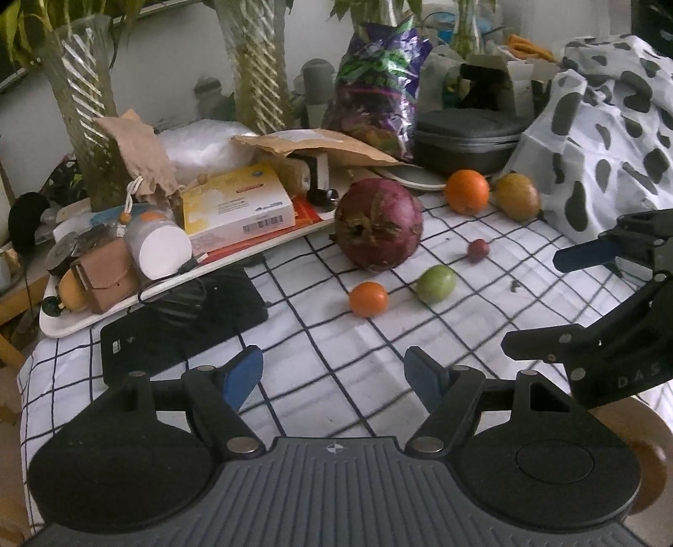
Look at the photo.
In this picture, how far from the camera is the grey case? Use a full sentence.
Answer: From the lens, the grey case is about 0.325 m away.
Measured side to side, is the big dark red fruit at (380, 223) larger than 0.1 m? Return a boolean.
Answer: false
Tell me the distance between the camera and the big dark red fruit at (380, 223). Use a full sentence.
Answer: Along the camera's viewing axis, the big dark red fruit at (380, 223) is 0.225 m out.
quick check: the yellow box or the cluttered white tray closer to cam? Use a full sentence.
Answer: Of the two, the yellow box and the cluttered white tray, the one nearest the camera is the cluttered white tray.
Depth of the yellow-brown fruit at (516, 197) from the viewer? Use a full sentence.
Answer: The camera depth at the yellow-brown fruit at (516, 197) is 0.302 m.
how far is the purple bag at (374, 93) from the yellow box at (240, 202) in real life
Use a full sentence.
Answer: The 3D distance between the yellow box and the purple bag comes to 0.217 m.
